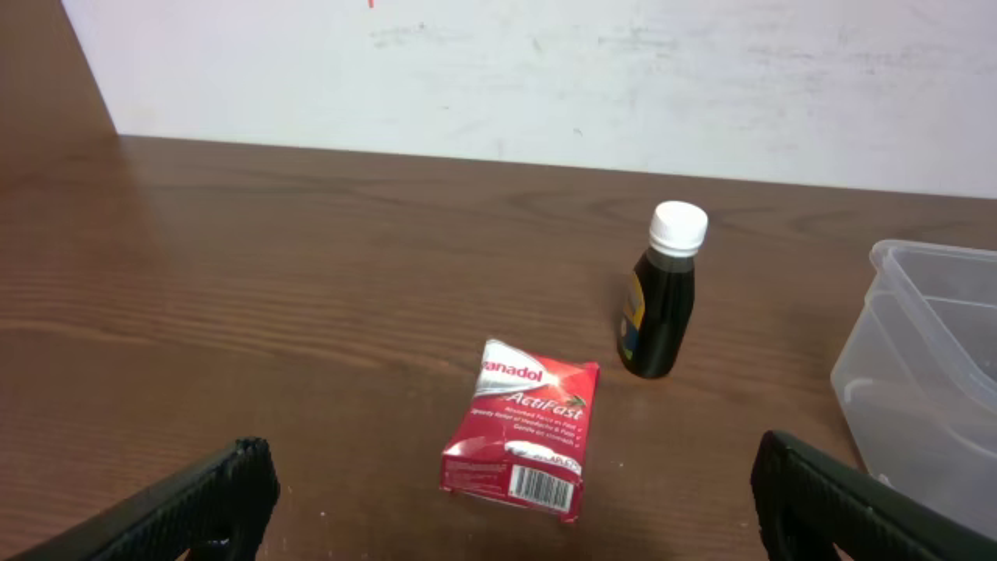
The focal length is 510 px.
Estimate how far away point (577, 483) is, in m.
0.24
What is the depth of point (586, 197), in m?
0.53
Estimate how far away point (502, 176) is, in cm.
56.8
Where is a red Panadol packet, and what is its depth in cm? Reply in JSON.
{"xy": [514, 454], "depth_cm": 24.1}
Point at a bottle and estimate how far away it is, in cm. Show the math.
Location: (659, 298)
Opposite edges: (629, 280), (694, 298)
Span in pixels = √((694 − 629)² + (298 − 280)²) = 67 px
Real span ≈ 3.8 cm
Depth = focal length × real span / span in pixels = 510 × 3.8 / 67 = 28.9 cm
